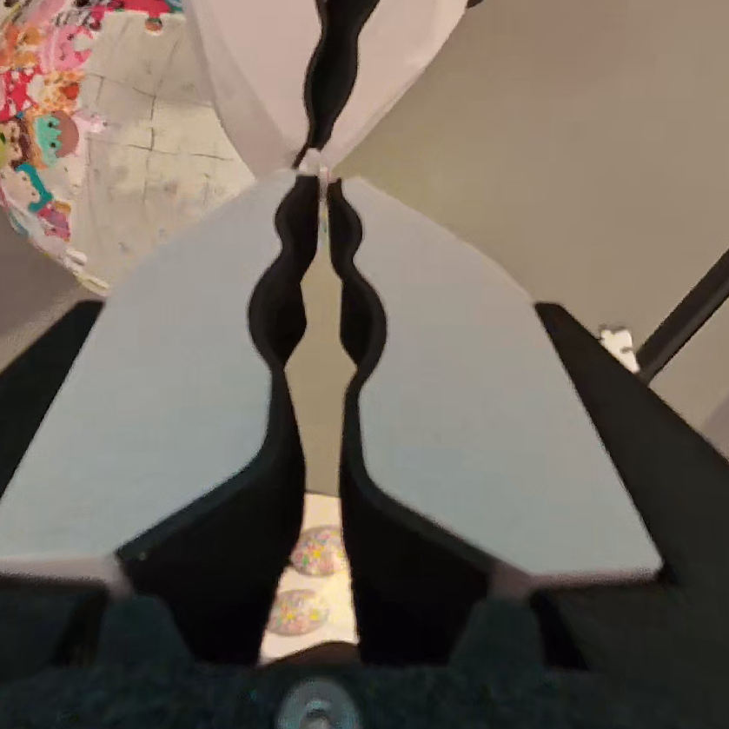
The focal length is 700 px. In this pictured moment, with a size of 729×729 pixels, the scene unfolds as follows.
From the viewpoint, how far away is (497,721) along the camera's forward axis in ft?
0.18

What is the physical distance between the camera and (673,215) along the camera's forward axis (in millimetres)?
376

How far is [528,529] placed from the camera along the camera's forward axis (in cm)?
7.2

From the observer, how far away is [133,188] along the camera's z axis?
0.20 meters

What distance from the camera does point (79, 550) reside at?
0.07m

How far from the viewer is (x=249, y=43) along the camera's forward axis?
0.407 feet

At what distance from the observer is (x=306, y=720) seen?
0.06m

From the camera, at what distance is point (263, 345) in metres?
0.09

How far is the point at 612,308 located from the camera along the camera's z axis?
40.4cm
